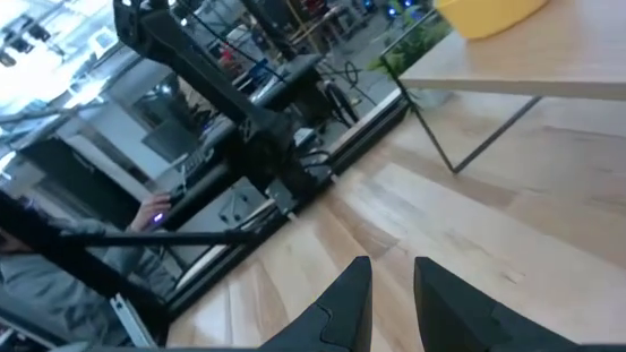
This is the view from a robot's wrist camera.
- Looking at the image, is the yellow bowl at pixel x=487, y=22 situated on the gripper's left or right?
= right
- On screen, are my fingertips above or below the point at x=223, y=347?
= above
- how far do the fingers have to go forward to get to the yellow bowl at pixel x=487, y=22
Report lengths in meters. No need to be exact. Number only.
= 0.27
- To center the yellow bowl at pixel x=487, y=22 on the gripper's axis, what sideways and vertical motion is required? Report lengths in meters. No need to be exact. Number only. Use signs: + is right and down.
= 0.11, -0.10
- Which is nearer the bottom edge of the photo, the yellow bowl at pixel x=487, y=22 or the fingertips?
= the fingertips
